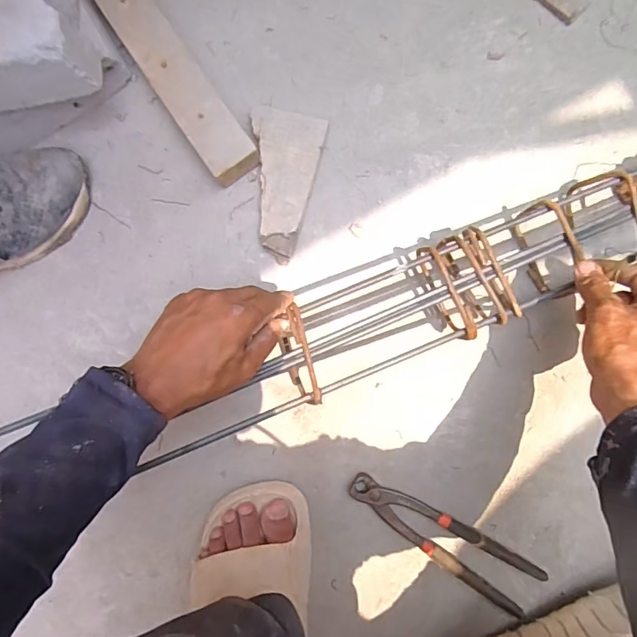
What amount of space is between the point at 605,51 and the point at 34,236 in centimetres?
69.0

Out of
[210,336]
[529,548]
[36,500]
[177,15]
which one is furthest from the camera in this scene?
[177,15]

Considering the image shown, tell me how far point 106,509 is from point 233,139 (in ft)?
1.472

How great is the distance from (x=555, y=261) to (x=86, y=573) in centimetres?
64.5

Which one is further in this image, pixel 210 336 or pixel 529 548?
pixel 529 548

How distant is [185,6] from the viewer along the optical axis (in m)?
0.561

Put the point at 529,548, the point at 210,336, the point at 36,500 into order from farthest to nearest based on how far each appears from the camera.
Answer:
1. the point at 529,548
2. the point at 210,336
3. the point at 36,500

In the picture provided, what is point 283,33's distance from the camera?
55.8 centimetres

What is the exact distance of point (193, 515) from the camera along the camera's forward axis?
21.02 inches

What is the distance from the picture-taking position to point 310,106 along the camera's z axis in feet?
1.799

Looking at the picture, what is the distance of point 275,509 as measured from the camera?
0.492 m

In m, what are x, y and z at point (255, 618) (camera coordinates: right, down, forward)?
(-0.050, 0.236, 0.363)

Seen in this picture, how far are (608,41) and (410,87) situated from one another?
233 millimetres

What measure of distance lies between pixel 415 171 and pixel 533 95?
161 millimetres

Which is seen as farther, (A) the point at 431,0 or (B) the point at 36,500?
(A) the point at 431,0

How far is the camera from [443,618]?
0.510 m

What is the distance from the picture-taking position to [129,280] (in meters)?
0.553

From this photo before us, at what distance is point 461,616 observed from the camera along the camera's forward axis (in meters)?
0.509

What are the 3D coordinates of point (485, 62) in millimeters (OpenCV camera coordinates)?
(194, -298, 537)

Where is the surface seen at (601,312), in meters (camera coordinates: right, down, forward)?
(0.240, -0.005, 0.391)

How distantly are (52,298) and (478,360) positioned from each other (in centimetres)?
50.9

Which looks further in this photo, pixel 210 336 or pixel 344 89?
pixel 344 89

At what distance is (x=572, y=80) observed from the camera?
1.748ft
